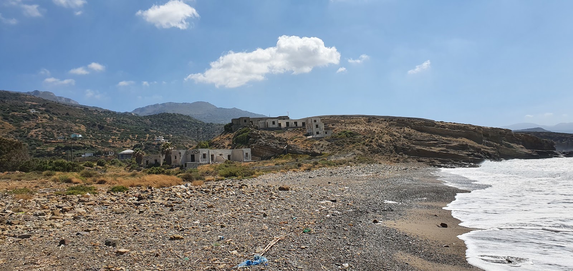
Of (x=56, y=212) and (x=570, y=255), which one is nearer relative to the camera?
(x=570, y=255)

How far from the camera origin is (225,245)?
772cm

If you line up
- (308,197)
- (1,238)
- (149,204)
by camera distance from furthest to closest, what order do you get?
(308,197), (149,204), (1,238)

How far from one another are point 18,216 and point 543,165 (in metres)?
52.2

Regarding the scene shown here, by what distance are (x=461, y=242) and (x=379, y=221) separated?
282cm

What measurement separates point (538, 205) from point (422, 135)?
45.5 m

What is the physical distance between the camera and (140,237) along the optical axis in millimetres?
8234

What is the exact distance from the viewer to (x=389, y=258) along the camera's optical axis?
7.38 meters

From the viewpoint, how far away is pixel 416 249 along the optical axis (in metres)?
8.16

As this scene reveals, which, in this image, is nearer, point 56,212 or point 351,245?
point 351,245

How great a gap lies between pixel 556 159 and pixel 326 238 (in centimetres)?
6243

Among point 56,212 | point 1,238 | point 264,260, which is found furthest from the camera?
point 56,212

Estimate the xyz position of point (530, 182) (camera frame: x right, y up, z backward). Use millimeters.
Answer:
(18452, -3520, -23891)

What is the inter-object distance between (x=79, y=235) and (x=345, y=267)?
6912 millimetres

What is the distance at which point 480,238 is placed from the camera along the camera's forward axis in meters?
9.34

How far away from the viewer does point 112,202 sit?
1277cm

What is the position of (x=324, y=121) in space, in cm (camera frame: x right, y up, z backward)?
(930, 344, -7781)

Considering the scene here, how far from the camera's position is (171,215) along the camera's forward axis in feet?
36.1

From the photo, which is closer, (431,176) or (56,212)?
(56,212)

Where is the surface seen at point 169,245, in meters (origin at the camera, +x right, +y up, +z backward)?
(-2.84, -2.67, -7.71)

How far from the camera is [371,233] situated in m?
9.49

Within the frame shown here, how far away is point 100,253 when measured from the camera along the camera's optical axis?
274 inches

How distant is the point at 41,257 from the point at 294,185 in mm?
15660
